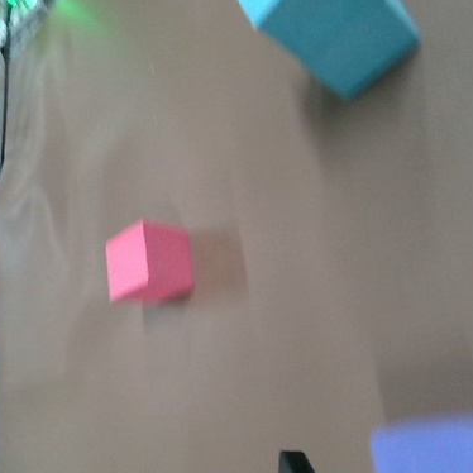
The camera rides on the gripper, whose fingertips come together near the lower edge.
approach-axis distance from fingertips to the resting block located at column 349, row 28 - 7.3 inches.
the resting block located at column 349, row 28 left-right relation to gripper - Right.
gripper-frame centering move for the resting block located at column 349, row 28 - Right: 5.2 inches / up: 8.2 inches.
